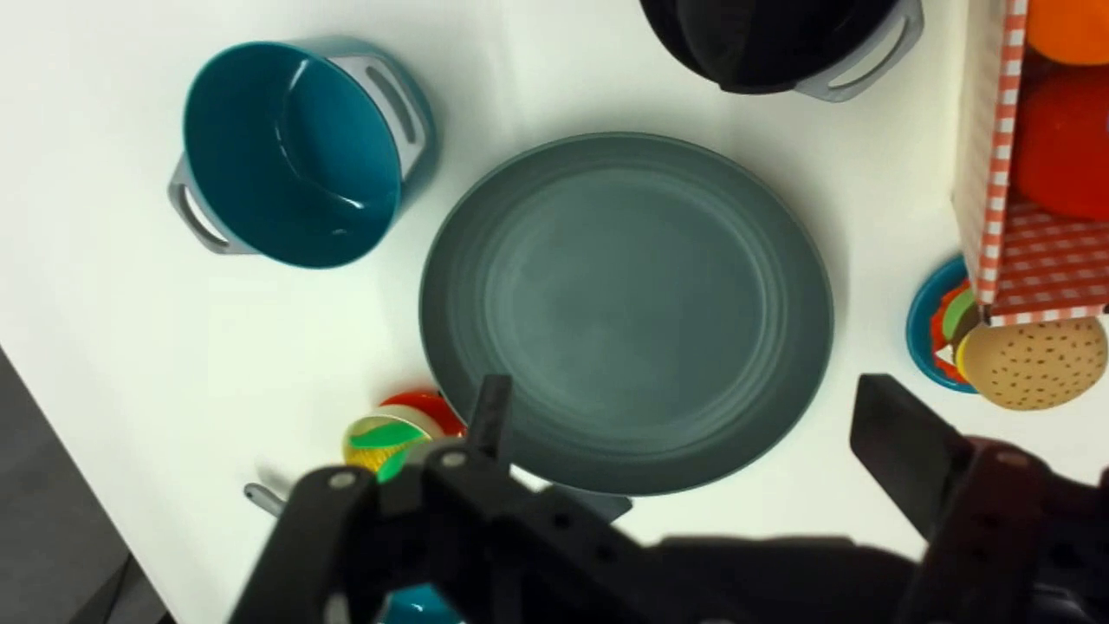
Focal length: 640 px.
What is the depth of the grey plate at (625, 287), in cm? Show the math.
Real size ≈ 25.1 cm
Edges: (480, 180), (774, 444)
Apparent size = √((774 − 480)² + (444 − 180)²) = 395 px
Depth = focal length × real size / apparent size = 640 × 25.1 / 395 = 40.7 cm
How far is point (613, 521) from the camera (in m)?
0.499
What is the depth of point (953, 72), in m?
0.335
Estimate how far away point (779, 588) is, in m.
0.086
